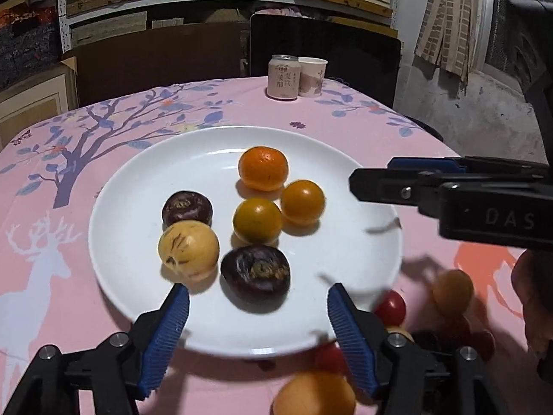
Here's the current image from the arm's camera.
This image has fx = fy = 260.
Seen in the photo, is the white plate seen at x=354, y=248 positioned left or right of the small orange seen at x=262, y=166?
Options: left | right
right
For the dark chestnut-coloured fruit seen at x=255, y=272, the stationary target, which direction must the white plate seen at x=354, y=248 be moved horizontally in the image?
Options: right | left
left
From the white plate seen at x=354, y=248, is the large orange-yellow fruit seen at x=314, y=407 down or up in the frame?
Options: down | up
down
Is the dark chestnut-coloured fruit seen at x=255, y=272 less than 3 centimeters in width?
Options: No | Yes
No
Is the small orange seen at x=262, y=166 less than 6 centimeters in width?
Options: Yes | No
Yes
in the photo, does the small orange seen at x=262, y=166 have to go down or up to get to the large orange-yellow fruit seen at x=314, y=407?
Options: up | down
down
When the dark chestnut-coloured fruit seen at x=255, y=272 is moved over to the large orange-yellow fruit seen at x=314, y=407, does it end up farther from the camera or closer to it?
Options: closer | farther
closer
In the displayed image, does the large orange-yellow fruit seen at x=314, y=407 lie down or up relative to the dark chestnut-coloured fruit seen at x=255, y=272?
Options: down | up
down
